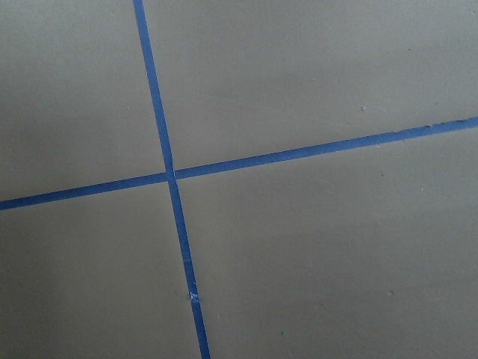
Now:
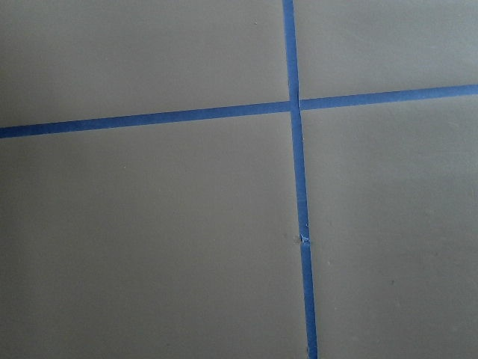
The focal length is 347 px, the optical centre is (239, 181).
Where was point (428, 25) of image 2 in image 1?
[285, 91]
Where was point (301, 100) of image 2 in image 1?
[176, 171]
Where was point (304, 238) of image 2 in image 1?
[193, 295]
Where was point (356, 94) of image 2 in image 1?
[225, 161]
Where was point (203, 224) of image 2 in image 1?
[102, 286]
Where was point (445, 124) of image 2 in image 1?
[313, 181]
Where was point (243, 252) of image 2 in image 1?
[140, 310]
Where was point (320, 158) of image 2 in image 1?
[199, 221]
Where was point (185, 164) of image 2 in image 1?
[82, 234]
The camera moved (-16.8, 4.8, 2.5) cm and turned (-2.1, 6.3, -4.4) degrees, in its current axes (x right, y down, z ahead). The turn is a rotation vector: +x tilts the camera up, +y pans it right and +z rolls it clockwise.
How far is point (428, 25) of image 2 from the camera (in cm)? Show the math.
In image 1: (285, 91)
Lens distortion: small
Without the rotation = (285, 91) rotated by (2.1, -6.3, 4.4) degrees = (254, 81)
Parallax in x = 254 - 428 = -174 px
Pixels from centre = 254 - 239 = 15 px
Depth = (focal length * move right - pixels from centre * move ahead) / parallax = (347 * (-16.8) - 15 * 2.5) / (-174) = (-5829.6 - 37.5) / (-174) = -5867.1 / (-174) = 33.7 cm
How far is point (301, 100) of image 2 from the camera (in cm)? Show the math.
In image 1: (176, 171)
Lens distortion: small
Without the rotation = (176, 171) rotated by (2.1, -6.3, 4.4) degrees = (137, 151)
Parallax in x = 137 - 301 = -164 px
Pixels from centre = 137 - 239 = -102 px
Depth = (focal length * move right - pixels from centre * move ahead) / parallax = (347 * (-16.8) - (-102) * 2.5) / (-164) = (-5829.6 - (-255)) / (-164) = -5574.6 / (-164) = 34.0 cm
